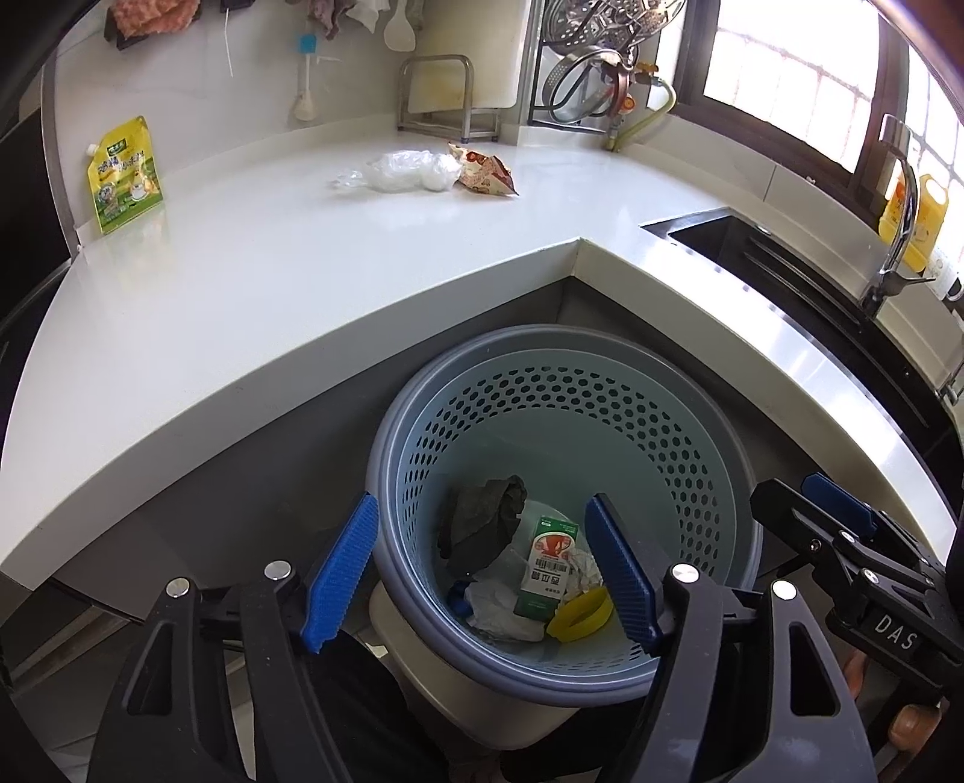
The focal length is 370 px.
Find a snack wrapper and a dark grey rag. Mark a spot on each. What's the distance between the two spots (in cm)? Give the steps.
Snack wrapper: pixel (483, 172), depth ≈ 30.7 cm
Dark grey rag: pixel (480, 520), depth ≈ 32.1 cm
Difference across the image ≈ 32.8 cm
Depth difference = 32.1 − 30.7 = 1.4 cm
Distance = √(difference across the image² + depth difference²) = √(32.8² + 1.4²) = 32.8 cm
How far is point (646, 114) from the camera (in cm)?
56.5
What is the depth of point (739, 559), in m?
0.18
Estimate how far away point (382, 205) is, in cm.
28.3
